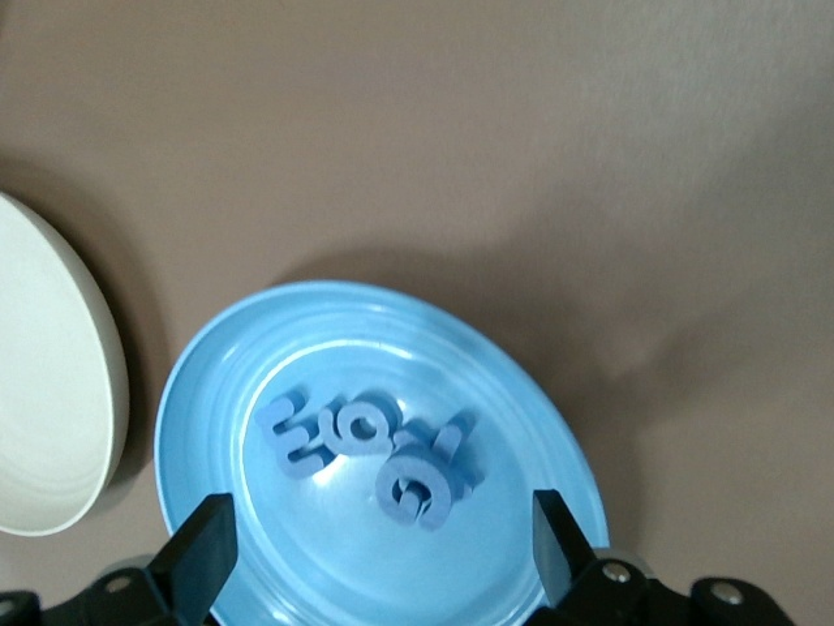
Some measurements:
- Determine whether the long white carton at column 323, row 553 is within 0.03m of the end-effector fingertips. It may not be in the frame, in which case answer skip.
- skip
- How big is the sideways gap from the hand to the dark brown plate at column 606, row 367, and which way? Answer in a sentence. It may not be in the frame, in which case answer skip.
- skip
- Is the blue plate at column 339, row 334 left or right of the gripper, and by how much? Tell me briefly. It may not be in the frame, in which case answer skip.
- Approximately 0.021m left.
